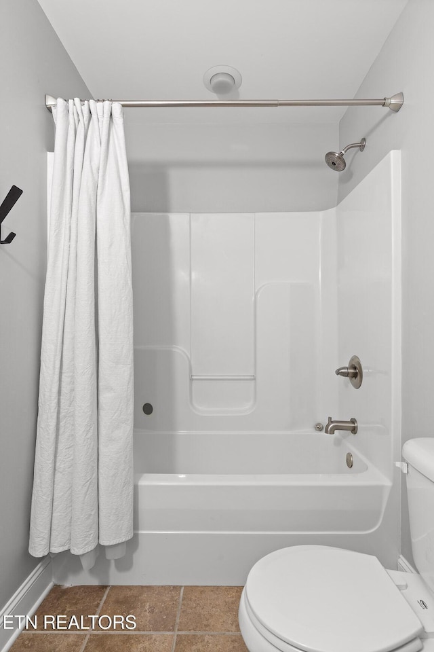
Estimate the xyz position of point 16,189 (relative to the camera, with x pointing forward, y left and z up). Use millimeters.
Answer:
(1225, 571, 389)

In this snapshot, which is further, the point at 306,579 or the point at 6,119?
the point at 6,119

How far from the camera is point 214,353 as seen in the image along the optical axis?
2619mm

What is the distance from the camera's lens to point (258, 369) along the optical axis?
2598 mm

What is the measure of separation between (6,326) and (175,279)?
4.21 ft

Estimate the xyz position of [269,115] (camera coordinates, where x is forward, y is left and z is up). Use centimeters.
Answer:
(259, -32, 126)

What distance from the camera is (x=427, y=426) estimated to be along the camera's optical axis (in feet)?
4.95

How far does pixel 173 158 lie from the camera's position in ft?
8.79

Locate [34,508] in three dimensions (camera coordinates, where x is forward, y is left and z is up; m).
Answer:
(1.59, 0.67, -0.67)

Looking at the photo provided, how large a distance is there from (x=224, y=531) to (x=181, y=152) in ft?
7.03

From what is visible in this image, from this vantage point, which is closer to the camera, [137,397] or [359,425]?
[359,425]

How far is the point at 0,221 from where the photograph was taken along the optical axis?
128 cm

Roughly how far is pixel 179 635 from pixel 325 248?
6.68 feet

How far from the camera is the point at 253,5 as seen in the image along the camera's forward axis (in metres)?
1.71

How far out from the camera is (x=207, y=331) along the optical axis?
2.62 m

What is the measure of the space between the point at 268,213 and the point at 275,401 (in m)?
1.13

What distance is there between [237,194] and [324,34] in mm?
982

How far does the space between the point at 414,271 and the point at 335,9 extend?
1.11 meters

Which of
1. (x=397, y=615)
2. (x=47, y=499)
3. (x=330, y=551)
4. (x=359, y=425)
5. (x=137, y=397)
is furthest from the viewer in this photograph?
(x=137, y=397)

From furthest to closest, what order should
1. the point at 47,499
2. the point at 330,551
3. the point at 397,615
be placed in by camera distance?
1. the point at 47,499
2. the point at 330,551
3. the point at 397,615

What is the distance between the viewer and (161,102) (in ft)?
5.61

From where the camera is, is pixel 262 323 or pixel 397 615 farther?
pixel 262 323

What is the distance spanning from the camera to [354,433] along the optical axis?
2072 mm
